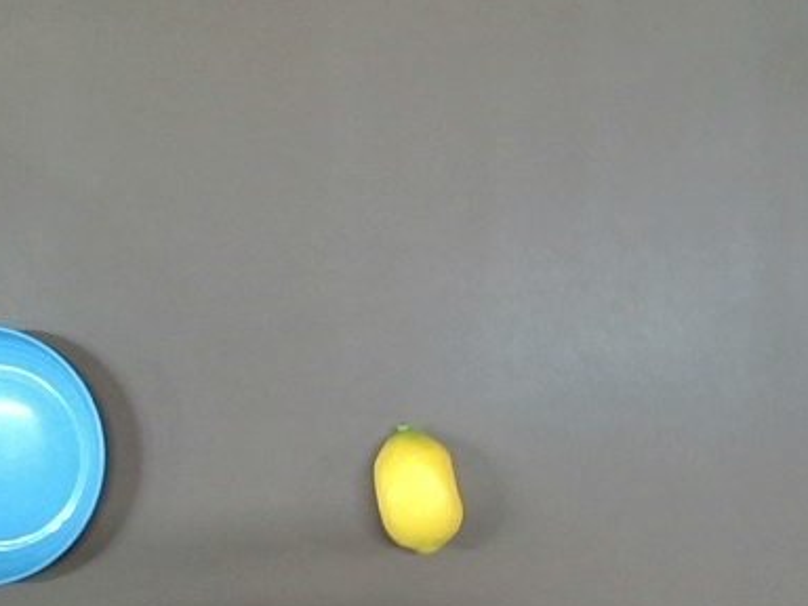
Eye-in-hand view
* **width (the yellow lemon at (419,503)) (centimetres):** 6
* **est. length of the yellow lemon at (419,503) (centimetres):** 9
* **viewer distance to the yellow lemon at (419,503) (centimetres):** 55
